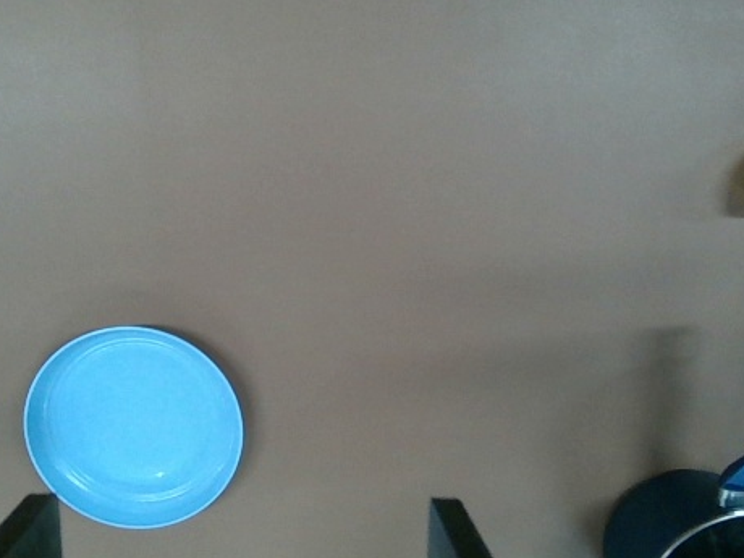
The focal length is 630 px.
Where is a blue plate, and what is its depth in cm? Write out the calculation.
Pixel: (133, 424)
Edge pixels: (23, 427), (243, 427)
Size in the image = 243 - 23 = 220 px
Real size ≈ 20.1 cm
Depth = focal length × real size / size in the image = 630 × 20.1 / 220 = 57.6 cm
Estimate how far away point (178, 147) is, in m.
0.537
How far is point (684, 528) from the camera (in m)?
0.527
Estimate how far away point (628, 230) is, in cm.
55.8
